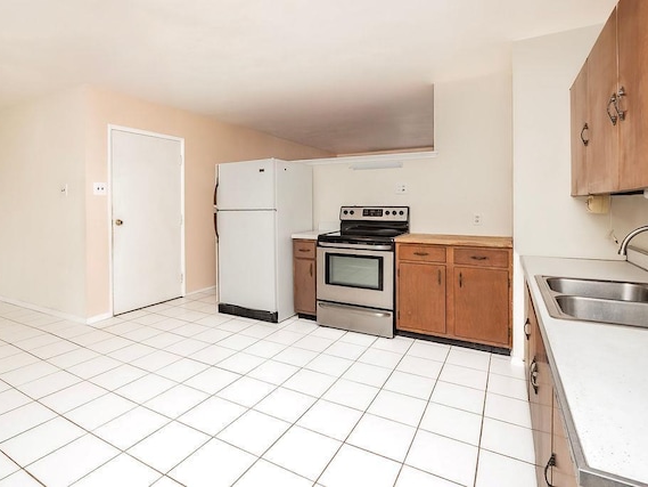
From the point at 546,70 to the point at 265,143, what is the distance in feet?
14.7

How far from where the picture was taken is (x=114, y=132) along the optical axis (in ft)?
12.7

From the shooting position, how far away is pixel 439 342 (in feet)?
10.2

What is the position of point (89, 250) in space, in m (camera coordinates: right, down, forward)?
(-2.39, 0.07, 3.70)

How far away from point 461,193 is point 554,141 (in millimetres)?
965

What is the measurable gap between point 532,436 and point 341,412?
995mm

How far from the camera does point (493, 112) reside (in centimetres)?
331

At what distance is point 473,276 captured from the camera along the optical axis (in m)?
2.90

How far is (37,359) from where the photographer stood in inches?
113

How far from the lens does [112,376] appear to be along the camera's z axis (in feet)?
8.41

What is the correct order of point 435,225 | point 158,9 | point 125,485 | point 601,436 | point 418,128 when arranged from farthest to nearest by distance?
point 418,128
point 435,225
point 158,9
point 125,485
point 601,436

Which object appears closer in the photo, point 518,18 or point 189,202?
point 518,18

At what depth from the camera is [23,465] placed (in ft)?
5.55

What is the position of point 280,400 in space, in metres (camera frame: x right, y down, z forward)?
(-0.26, 0.97, 2.21)

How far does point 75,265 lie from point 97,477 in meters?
2.82

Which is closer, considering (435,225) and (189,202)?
(435,225)

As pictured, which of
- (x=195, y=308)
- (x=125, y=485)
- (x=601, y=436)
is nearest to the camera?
(x=601, y=436)

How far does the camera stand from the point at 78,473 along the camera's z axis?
1.63 m

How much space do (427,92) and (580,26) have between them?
64.9 inches

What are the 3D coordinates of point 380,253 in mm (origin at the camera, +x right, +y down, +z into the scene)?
(518, 93, 3245)

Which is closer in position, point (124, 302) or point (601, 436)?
point (601, 436)

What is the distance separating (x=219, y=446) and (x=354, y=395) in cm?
86

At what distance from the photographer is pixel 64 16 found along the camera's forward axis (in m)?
2.37
